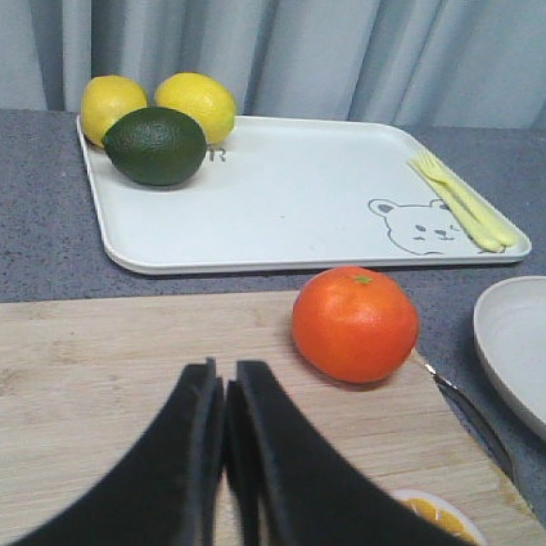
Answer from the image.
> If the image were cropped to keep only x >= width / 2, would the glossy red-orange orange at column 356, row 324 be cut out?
No.
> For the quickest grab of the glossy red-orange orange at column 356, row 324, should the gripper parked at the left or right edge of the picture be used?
Right.
